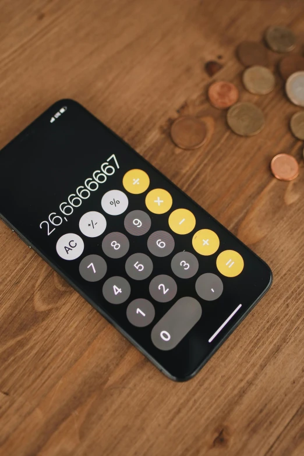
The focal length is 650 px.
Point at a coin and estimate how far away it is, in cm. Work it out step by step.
Position in the image: (188, 132)
Edges: (170, 130), (206, 134)
Size in pixels = sqrt((206 - 170)^2 + (134 - 130)^2) = 36 px
Actual size: about 2.1 cm
Distance from the camera = focal length * actual size / size in pixels = 650 * 2.1 / 36 = 37.9 cm
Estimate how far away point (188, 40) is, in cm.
40.6
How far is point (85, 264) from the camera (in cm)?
34.9
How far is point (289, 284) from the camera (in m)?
0.36
